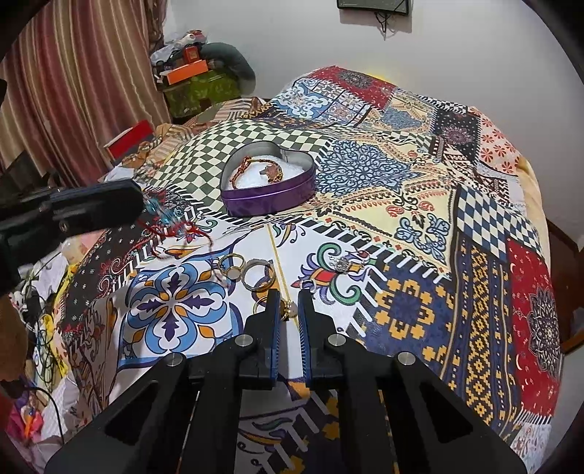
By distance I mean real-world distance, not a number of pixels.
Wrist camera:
spatial distance pixel (x=129, y=351) to pixel (x=467, y=192)	333 millimeters
distance from camera to pixel (x=467, y=192)	189 millimeters
camera range to pixel (x=153, y=291)	133 millimeters
